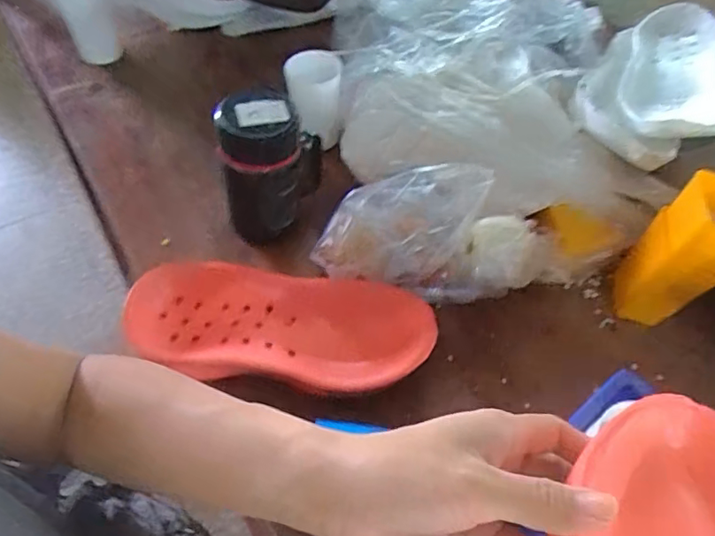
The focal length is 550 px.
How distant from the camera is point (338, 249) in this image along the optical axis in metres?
0.536

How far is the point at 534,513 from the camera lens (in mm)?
219

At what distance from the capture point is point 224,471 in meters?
0.276

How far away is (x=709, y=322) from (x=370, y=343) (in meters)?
0.381

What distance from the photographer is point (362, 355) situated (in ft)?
1.647

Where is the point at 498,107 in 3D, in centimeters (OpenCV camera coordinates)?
(15.3, -17.4, 59.0)

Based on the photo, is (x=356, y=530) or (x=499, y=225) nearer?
(x=356, y=530)

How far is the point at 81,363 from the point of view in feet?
1.132

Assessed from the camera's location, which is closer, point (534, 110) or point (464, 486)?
point (464, 486)

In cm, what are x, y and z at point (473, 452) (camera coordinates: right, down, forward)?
(5.0, 8.0, 23.6)

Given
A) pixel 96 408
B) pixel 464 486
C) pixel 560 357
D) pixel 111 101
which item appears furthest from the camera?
pixel 111 101

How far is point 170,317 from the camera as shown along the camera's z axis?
0.495 metres

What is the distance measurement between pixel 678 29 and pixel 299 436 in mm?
733

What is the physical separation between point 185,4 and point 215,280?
62.9 cm

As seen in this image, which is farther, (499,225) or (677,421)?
(499,225)

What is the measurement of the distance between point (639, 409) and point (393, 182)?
1.130 feet

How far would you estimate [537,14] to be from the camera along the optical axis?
69.3cm

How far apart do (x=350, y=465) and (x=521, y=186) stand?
429mm

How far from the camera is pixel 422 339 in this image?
50.8 centimetres

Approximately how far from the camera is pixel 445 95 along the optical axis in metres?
0.611

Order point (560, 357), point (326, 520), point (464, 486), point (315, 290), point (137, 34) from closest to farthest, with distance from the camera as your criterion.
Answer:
point (464, 486) → point (326, 520) → point (315, 290) → point (560, 357) → point (137, 34)

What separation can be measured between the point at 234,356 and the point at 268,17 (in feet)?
2.216

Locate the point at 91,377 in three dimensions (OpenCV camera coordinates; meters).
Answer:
(-0.164, 0.068, 0.337)
